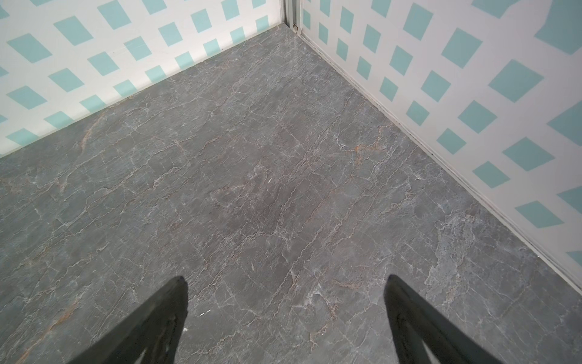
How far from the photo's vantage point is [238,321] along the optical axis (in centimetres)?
20.9

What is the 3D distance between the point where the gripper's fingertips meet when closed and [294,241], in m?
0.147

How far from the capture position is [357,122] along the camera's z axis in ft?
0.996

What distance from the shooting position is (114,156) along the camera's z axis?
0.307 m

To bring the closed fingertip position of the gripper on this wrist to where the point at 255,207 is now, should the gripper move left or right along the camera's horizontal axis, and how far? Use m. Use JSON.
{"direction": "left", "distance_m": 0.037}

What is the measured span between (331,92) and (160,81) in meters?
0.307

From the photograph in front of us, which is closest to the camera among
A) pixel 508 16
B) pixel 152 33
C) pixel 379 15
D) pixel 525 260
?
pixel 508 16

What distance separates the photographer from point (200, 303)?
218 millimetres

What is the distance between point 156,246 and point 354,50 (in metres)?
0.419

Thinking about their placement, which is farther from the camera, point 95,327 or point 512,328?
point 95,327

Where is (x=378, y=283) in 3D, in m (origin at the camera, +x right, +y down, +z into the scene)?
(0.098, 0.108, 0.215)

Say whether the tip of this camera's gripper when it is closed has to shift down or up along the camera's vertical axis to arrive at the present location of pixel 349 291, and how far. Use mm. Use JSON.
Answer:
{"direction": "down", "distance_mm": 65}

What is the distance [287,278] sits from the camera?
0.223 metres

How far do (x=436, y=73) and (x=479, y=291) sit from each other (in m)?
0.239

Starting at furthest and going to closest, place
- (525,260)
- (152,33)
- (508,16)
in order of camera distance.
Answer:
(152,33) > (525,260) > (508,16)

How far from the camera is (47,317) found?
0.223 meters

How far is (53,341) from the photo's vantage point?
0.698ft

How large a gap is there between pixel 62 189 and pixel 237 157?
0.827 feet

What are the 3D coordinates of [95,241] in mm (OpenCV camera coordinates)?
(-238, 79, 254)

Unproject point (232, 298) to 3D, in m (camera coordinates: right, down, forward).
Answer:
(-0.058, 0.125, 0.218)

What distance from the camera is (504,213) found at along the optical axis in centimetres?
27.5

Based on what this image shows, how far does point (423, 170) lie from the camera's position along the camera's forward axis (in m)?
0.264

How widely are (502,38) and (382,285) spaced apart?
254mm

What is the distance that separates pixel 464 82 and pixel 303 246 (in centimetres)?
26.1

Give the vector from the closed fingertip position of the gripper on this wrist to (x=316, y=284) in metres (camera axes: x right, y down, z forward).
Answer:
(0.034, 0.060, 0.124)

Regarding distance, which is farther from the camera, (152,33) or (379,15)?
(152,33)
